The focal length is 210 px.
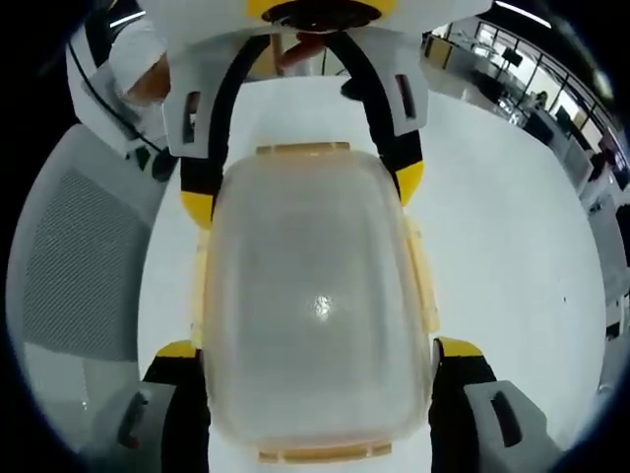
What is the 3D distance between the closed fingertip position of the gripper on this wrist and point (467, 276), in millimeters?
146

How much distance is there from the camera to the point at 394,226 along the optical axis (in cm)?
11.5

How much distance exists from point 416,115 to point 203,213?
136 millimetres

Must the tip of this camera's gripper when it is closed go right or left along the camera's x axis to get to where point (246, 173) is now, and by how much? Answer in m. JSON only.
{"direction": "left", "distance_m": 0.057}

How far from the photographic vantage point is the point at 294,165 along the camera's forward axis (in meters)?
0.127

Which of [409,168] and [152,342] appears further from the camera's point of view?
[152,342]

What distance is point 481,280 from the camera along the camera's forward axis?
168 millimetres

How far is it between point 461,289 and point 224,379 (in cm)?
20.3

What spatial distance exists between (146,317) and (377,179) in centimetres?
23.9

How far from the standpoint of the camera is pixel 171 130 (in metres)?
0.072

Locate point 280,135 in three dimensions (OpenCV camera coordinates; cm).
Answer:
(-5.0, -13.8, 24.1)

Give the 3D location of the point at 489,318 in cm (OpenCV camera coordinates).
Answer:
(17.6, 7.8, 15.0)

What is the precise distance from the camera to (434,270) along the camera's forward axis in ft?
0.565

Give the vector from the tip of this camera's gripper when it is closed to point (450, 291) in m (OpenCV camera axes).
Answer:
(0.112, -0.010, 0.036)

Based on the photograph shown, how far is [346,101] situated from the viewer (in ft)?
0.932

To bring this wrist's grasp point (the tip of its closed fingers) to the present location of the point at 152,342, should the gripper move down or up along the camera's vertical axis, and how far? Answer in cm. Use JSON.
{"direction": "down", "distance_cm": 4.0}

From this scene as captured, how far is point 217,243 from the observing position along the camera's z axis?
10.7 cm

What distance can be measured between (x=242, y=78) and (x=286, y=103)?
251mm

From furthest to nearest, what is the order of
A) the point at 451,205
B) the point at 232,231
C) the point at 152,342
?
the point at 451,205, the point at 152,342, the point at 232,231

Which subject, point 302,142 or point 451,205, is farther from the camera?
point 302,142

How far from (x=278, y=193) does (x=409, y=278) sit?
8.9 cm

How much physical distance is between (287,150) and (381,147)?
0.205 ft

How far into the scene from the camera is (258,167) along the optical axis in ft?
0.411

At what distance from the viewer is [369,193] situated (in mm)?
121

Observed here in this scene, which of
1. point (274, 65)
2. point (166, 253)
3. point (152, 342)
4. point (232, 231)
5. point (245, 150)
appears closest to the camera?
point (232, 231)

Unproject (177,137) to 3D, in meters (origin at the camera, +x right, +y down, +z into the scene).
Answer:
(-0.070, -0.052, 0.076)

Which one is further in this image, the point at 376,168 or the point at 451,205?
the point at 451,205
